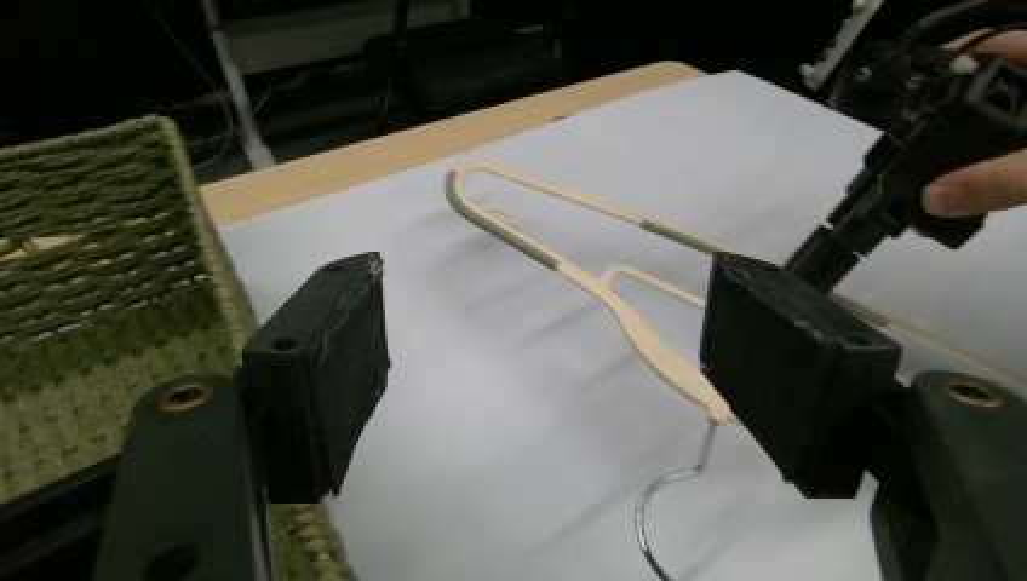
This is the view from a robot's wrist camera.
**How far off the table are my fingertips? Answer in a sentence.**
I'd estimate 18.3 centimetres.

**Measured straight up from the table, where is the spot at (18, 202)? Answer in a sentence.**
It's 8.9 centimetres up.

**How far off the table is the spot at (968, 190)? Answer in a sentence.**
Its height is 13.5 centimetres.

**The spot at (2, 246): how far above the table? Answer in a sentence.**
It's 6.6 centimetres up.

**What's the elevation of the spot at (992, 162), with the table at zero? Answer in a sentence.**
Its height is 14.5 centimetres.

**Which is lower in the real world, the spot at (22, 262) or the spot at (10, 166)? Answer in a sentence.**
The spot at (22, 262) is lower.

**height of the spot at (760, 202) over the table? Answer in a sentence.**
Its height is 0.0 centimetres.

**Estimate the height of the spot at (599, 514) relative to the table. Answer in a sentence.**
It's 0.0 centimetres up.

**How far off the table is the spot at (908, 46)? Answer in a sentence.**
Its height is 17.4 centimetres.

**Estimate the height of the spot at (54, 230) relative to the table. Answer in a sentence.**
Its height is 6.9 centimetres.

